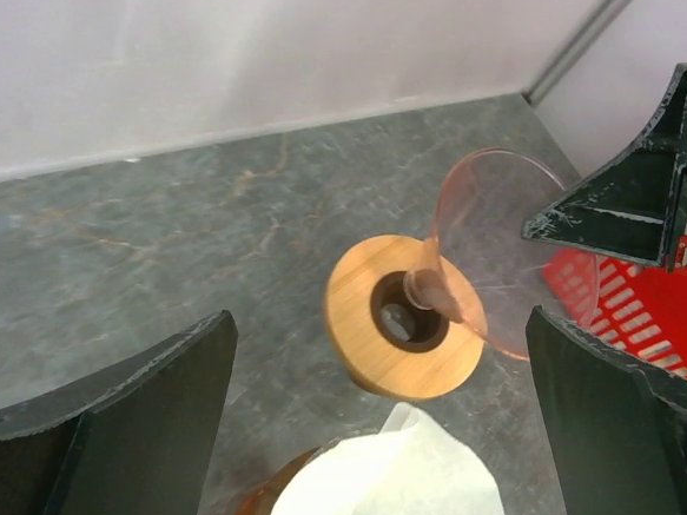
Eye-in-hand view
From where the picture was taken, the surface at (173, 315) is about 44.5 centimetres away.
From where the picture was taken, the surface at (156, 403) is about 9.8 centimetres away.
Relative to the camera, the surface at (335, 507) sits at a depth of 20.9 centimetres.
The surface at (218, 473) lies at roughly 39.9 centimetres from the camera.
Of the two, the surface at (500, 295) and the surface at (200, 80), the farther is the surface at (200, 80).
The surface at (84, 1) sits 36.1 centimetres from the camera.
